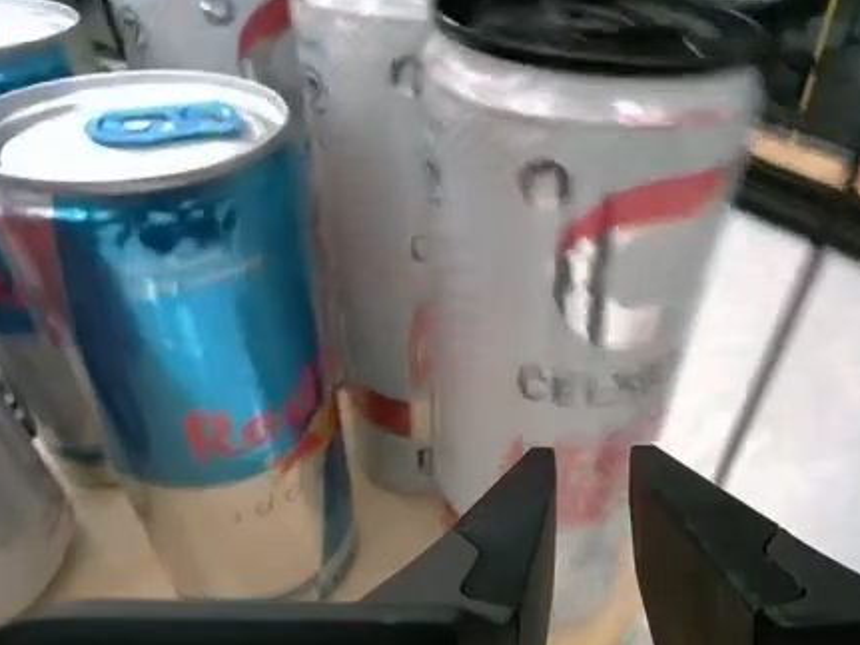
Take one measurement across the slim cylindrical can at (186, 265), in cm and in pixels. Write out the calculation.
Real size ≈ 13.6 cm
Edge pixels: (95, 74), (336, 580)
Size in the image = √((336 - 95)² + (580 - 74)²) = 560 px
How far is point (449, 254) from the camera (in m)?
0.112
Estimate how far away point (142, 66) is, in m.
0.169
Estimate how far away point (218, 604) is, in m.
0.036
